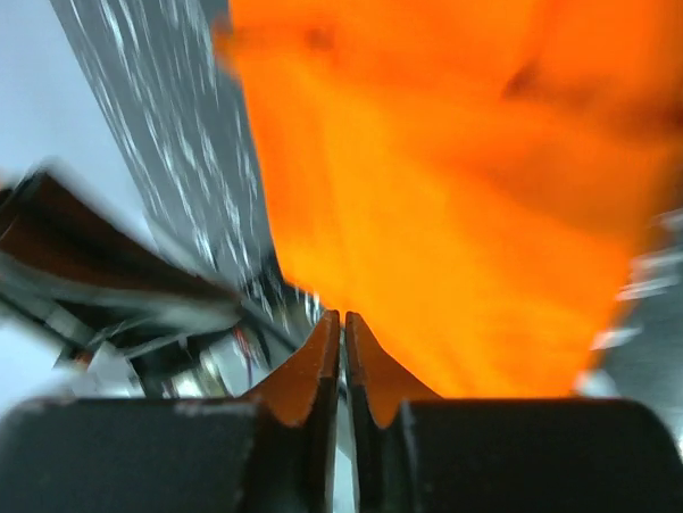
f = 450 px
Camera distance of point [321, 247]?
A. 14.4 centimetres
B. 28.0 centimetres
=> B. 28.0 centimetres
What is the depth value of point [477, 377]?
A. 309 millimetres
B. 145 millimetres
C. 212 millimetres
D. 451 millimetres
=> C. 212 millimetres
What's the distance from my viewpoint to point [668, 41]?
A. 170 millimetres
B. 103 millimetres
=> B. 103 millimetres
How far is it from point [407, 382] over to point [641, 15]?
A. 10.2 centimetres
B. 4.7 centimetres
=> A. 10.2 centimetres
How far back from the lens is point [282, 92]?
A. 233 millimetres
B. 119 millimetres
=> A. 233 millimetres
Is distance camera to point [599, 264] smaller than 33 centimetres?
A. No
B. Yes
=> B. Yes
